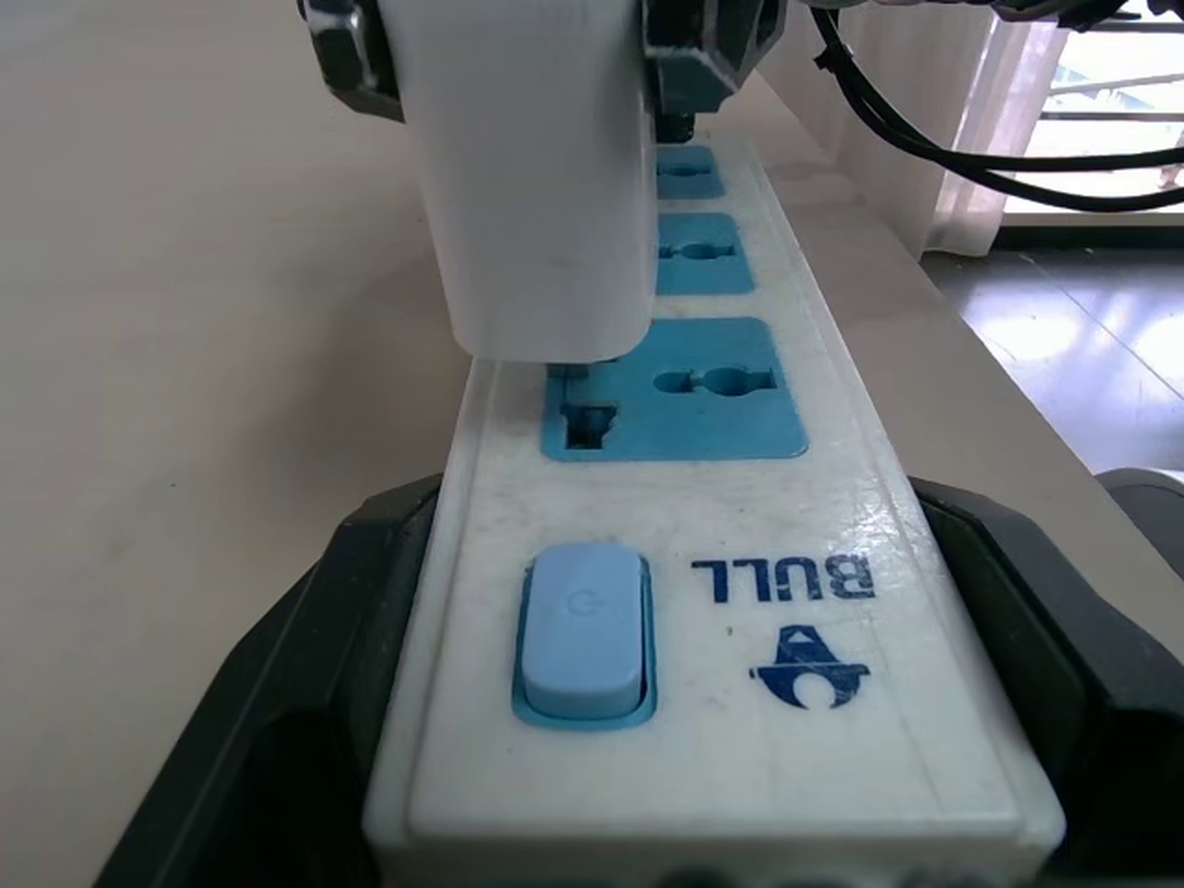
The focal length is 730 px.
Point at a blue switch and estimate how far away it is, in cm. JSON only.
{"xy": [581, 657], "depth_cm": 6.7}
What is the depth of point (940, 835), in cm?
5.8
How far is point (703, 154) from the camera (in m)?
0.171
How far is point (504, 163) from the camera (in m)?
0.070
